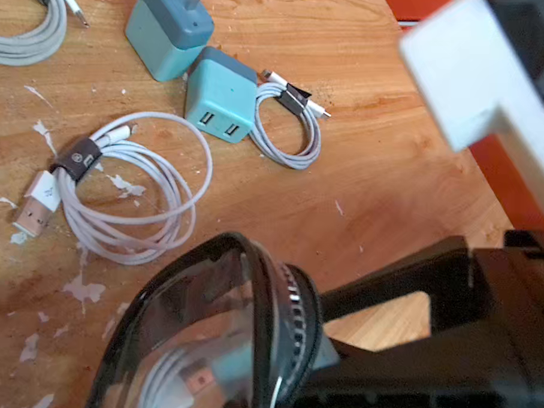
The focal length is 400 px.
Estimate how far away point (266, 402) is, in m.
0.082
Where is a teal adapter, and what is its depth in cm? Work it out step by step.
Pixel: (169, 32)
Endpoints: (133, 46), (201, 0)
Apparent size = √((201 - 133)² + (46 - 0)²) = 82 px
Real size ≈ 5.1 cm
Depth = focal length · real size / apparent size = 400 · 5.1 / 82 = 24.9 cm
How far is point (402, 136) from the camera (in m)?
0.422
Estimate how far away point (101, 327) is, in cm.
18.0
